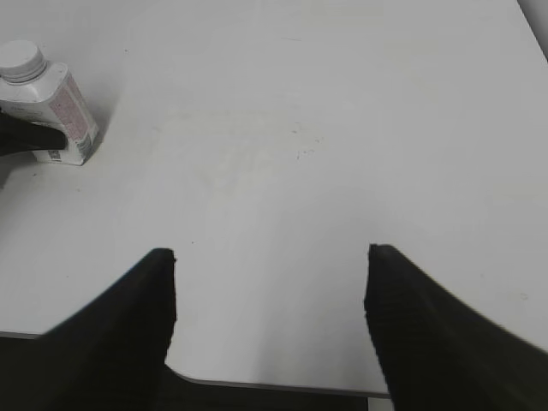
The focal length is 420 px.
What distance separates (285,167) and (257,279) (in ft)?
0.43

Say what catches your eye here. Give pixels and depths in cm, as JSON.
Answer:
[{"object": "bottle", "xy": [68, 116], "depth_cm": 40.6}]

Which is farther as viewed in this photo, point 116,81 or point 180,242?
point 116,81

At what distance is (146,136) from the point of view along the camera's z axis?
0.47m

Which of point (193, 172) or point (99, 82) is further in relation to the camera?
point (99, 82)

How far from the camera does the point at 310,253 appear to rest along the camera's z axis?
38.0 cm

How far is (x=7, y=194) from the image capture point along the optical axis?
42.9 centimetres

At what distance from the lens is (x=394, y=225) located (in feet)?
1.30

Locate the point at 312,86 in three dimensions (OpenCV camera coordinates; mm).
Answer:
(46, -127, 518)

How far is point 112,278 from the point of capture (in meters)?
0.37

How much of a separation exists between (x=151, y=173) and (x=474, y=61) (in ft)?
1.38

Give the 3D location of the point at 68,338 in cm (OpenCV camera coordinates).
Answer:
(-3.7, 2.7, 7.6)

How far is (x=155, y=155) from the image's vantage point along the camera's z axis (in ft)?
1.50

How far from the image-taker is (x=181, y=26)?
0.60 meters

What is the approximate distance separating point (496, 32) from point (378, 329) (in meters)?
0.59

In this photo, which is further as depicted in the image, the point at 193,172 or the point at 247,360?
the point at 193,172

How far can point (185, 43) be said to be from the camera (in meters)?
0.58

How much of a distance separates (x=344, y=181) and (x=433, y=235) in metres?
0.10
